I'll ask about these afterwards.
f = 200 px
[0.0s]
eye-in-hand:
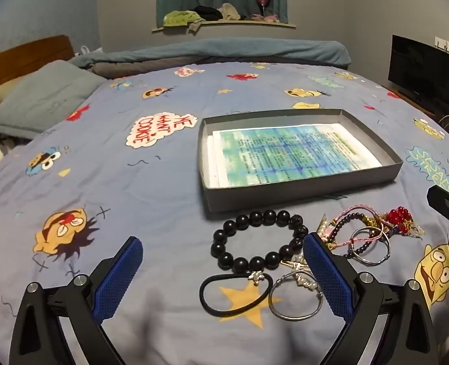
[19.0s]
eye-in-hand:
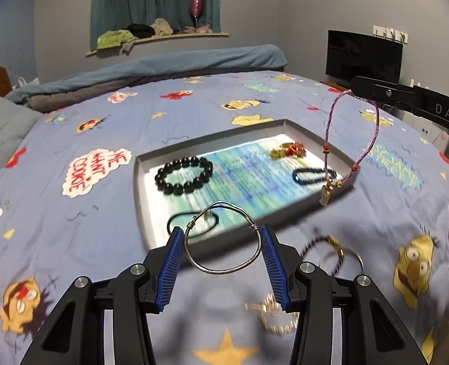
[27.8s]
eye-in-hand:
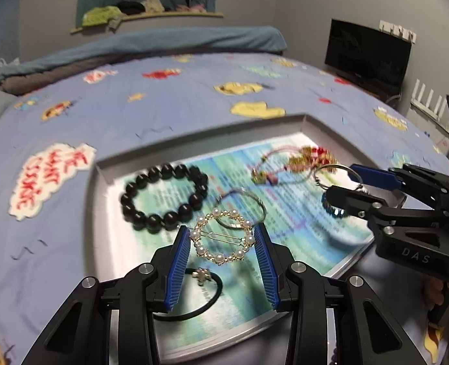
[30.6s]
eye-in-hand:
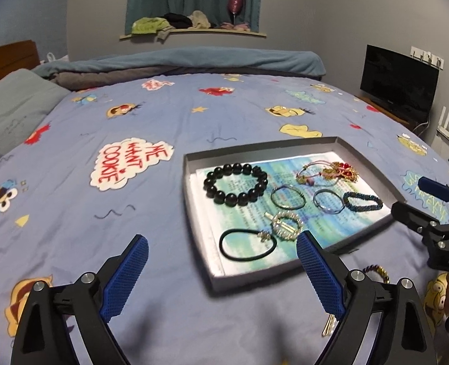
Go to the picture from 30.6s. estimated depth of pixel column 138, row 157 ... 32.7cm.
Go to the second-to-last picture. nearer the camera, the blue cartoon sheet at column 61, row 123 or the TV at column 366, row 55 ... The blue cartoon sheet.
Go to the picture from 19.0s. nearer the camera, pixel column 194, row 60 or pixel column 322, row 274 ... Pixel column 322, row 274.
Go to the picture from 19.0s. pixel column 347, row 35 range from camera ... 103.0cm.
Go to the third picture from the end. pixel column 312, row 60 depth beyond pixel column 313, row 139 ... 129.2cm.
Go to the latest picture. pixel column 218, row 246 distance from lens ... 20.3cm.
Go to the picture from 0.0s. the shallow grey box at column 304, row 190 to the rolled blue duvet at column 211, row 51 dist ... 108.6cm.
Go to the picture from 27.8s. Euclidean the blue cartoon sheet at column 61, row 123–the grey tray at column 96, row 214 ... 32.4cm.
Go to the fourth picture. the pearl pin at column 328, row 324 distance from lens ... 12.7cm.
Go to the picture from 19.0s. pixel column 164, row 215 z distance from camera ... 24.1cm.
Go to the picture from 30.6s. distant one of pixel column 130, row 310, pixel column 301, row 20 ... Pixel column 301, row 20.
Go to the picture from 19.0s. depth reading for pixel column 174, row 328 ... 13.3cm.
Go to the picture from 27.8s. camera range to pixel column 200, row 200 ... 18.0cm.
